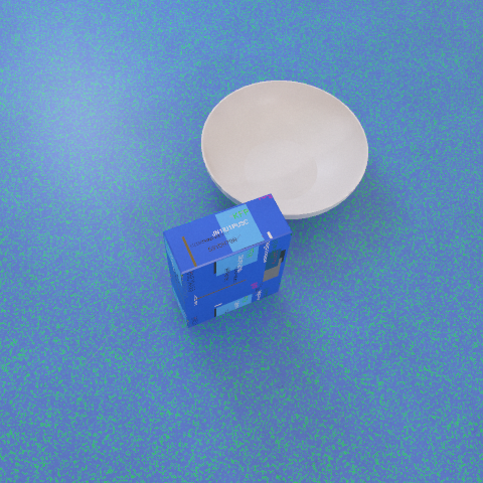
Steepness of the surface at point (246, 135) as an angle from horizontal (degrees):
30
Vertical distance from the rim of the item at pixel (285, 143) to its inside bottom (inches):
1.2
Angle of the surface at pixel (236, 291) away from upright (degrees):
0
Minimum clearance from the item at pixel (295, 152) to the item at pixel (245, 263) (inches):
0.7
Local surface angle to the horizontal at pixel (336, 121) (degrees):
52
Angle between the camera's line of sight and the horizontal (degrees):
62
